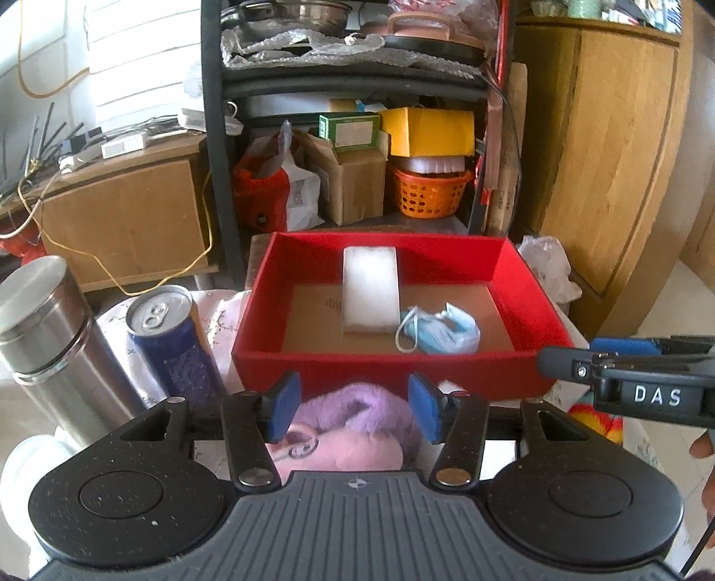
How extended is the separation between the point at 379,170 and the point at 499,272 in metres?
0.450

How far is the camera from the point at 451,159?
75.6 cm

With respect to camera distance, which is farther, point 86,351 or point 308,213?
point 308,213

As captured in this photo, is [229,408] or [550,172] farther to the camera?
[550,172]

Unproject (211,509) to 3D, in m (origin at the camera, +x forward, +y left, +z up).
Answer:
(0.049, 0.027, -0.038)

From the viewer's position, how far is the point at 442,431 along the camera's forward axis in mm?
93

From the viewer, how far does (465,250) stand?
1.250 feet

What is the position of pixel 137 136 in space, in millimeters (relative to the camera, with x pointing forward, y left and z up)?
(519, 451, 339)

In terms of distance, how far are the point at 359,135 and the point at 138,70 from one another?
0.628 metres

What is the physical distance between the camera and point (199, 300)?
14.36 inches

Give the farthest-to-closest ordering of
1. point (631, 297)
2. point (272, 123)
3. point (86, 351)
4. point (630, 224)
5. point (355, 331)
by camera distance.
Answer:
point (272, 123), point (631, 297), point (630, 224), point (355, 331), point (86, 351)

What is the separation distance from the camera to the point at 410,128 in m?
0.625

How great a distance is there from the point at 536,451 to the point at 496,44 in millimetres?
721

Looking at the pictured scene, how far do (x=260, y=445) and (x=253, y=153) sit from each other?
739mm

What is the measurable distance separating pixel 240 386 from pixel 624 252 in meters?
0.750

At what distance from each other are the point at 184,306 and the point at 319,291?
202mm

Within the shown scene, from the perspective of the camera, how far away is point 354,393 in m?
0.186

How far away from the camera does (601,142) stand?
532 millimetres

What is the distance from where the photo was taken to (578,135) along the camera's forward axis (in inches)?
23.48

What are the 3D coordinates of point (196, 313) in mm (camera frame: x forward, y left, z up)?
(208, 108, -9)

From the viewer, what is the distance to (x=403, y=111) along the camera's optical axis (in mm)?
610

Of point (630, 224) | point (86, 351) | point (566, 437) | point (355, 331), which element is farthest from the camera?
point (630, 224)

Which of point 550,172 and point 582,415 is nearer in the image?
point 582,415
